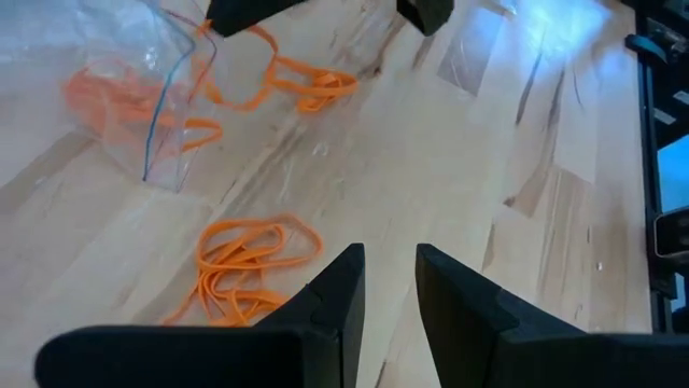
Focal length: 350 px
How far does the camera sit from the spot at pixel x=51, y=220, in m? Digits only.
0.189
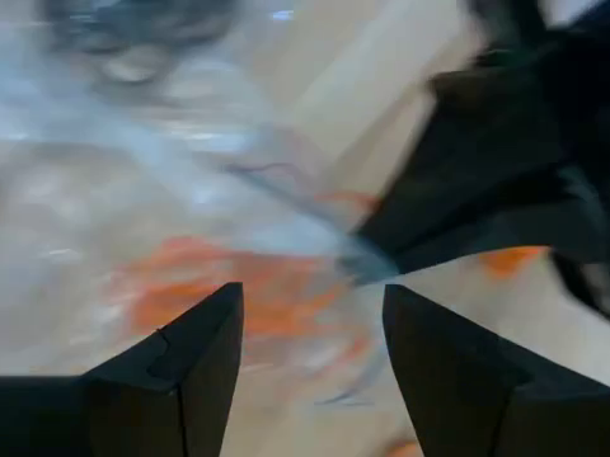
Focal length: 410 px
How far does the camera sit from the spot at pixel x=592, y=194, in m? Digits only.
0.132
